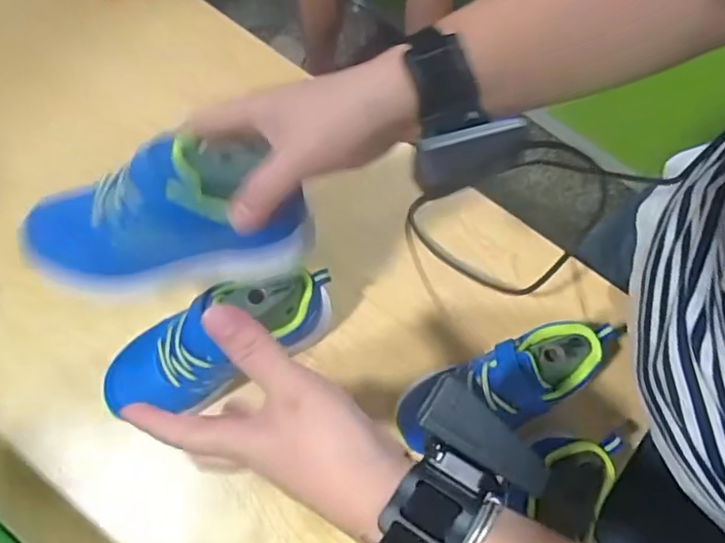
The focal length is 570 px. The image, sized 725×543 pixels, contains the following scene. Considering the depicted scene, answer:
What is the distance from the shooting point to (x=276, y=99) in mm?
345

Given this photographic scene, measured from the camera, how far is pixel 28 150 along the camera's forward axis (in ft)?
1.77

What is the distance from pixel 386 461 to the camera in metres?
0.27

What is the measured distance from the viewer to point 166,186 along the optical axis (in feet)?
1.15

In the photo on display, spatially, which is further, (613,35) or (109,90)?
(109,90)

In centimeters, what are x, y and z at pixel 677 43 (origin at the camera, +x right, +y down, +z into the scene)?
(18.5, -13.4, 33.4)

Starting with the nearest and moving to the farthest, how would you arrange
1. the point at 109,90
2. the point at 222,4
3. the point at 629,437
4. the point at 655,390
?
the point at 655,390 < the point at 629,437 < the point at 109,90 < the point at 222,4

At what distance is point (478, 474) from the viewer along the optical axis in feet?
0.90

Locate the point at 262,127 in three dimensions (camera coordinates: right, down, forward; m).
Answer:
(-0.061, -0.088, 0.349)

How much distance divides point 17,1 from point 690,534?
766 mm

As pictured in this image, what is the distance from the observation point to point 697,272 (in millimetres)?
347

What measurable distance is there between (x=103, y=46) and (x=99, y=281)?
308 mm

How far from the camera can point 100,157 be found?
548 mm

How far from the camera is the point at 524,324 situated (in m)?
0.50

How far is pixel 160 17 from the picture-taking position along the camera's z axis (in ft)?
1.94

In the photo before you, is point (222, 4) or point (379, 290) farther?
point (222, 4)

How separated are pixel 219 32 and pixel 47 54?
6.51 inches

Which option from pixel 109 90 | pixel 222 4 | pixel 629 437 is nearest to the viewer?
pixel 629 437

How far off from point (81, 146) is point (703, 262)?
52.9 cm

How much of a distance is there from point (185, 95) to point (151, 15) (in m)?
0.10

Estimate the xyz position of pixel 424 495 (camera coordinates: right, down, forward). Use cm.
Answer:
(2.8, 10.2, 25.8)

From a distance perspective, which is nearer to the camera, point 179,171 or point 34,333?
point 179,171

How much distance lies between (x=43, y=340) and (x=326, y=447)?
0.35 metres
